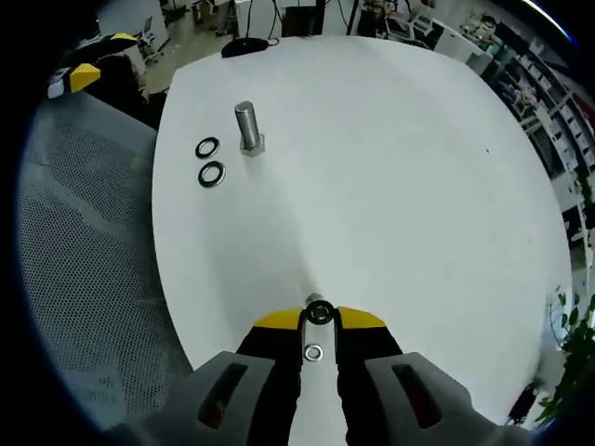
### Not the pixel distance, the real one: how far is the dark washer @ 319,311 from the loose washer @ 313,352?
8.5 cm.

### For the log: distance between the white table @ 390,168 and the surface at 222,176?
20.8 cm.

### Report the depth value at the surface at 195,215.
19.6 cm.

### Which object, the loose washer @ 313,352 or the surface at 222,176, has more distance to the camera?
The surface at 222,176.

